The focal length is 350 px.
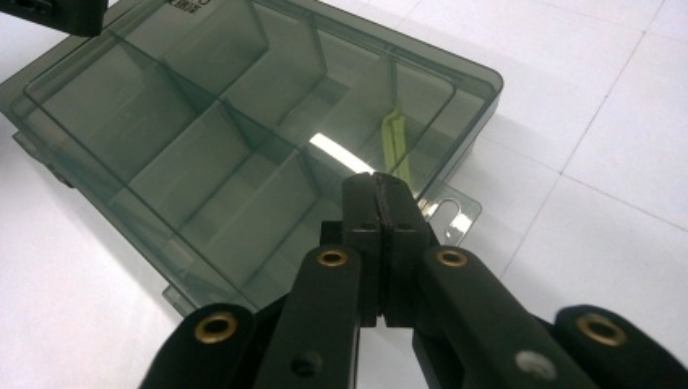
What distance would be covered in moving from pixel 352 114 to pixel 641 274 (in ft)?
0.44

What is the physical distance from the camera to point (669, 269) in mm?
138

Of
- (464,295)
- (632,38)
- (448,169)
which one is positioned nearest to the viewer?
(464,295)

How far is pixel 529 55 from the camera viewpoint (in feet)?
0.64

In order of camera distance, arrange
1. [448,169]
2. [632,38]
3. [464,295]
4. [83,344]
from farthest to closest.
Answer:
[632,38] → [83,344] → [448,169] → [464,295]

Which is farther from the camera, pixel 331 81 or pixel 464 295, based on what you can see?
pixel 331 81

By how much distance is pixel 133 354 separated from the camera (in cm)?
15.4

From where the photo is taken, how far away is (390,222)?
0.08 metres

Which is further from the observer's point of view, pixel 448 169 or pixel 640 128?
pixel 640 128

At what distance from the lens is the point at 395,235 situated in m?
0.08

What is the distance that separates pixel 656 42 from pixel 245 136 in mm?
221

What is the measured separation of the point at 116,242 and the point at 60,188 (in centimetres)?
5.8

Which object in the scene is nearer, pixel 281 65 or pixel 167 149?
pixel 167 149

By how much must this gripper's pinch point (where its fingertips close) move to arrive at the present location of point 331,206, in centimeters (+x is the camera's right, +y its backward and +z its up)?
(-1.4, -5.7, 0.1)

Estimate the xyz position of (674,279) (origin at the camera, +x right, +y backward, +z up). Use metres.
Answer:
(0.128, -0.136, -0.033)

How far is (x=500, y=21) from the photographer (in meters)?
0.21

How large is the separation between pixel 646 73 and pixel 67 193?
1.046 ft

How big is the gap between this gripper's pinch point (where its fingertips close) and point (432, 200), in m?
0.03

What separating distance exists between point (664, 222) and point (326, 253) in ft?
0.51

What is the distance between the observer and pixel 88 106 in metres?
0.17

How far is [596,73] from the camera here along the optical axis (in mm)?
183

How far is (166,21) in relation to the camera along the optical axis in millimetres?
192

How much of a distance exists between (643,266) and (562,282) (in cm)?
3.2

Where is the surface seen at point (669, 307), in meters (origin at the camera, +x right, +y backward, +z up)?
(0.123, -0.132, -0.043)

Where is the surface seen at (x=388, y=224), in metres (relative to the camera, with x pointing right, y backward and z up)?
(0.010, -0.081, -0.007)

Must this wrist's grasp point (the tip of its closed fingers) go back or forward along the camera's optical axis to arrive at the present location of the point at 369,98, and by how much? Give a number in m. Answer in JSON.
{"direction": "forward", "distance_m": 0.048}

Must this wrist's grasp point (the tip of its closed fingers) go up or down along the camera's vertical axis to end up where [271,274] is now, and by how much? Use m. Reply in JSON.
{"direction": "down", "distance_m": 0.030}
